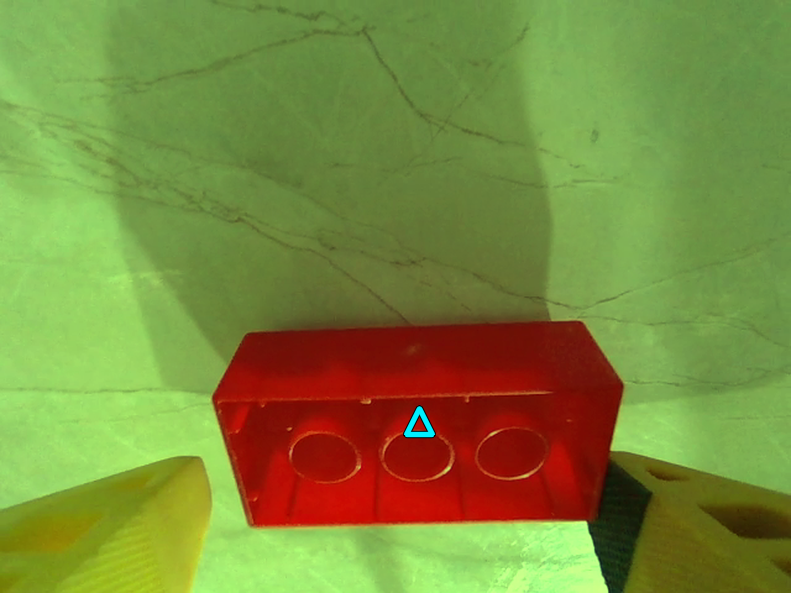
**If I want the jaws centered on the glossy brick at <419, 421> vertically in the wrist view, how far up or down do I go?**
Up 1.9 centimetres.

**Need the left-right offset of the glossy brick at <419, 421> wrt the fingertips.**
Right 0.3 centimetres.

